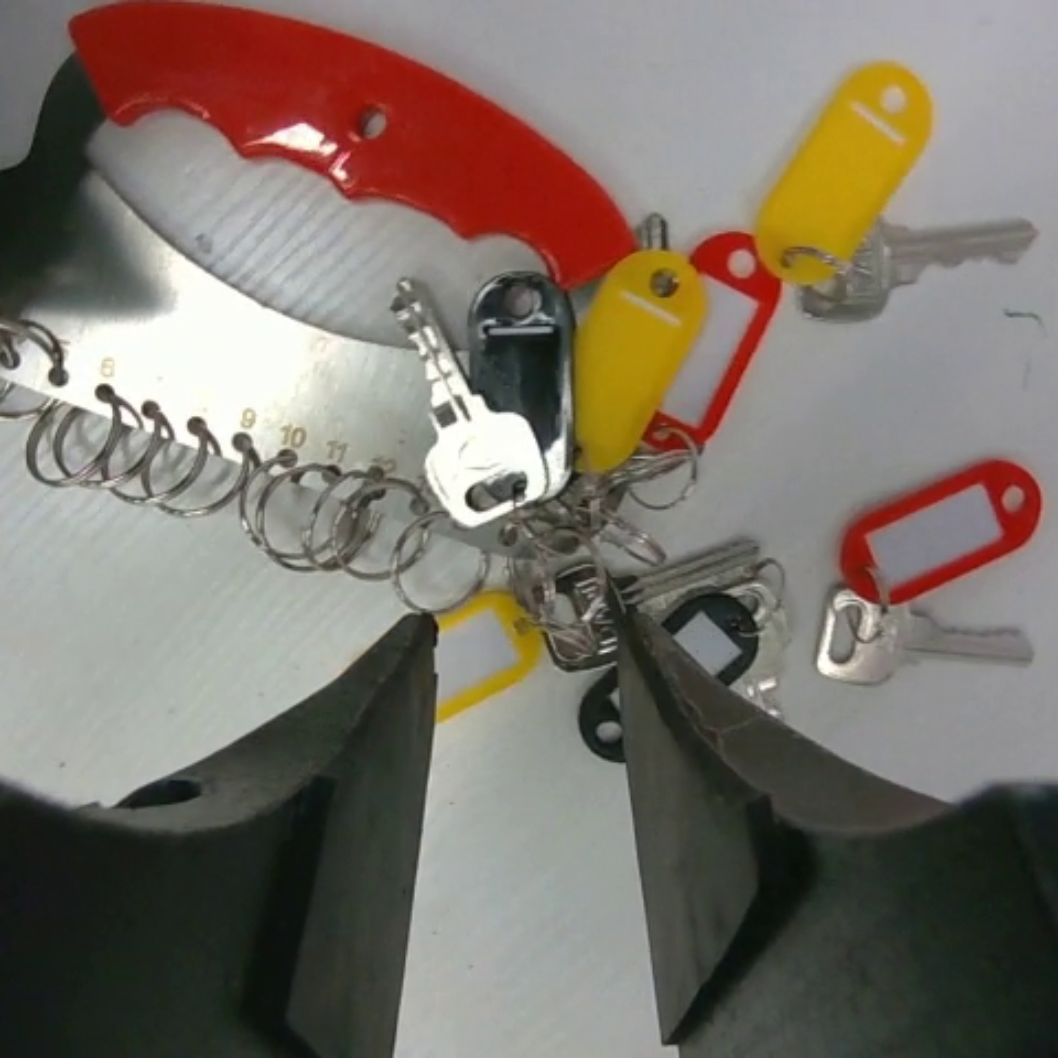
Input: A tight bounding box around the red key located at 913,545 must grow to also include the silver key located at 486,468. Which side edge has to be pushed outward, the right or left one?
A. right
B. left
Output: B.
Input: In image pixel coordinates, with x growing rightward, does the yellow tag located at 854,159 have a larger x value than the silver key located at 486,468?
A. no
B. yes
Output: B.
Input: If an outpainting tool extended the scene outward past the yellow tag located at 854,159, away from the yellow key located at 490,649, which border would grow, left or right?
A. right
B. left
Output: A.
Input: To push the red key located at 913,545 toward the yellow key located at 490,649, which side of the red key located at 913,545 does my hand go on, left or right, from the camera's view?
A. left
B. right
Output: B.
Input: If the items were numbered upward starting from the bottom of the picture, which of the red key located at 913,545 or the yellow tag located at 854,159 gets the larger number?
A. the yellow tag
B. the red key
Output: A.
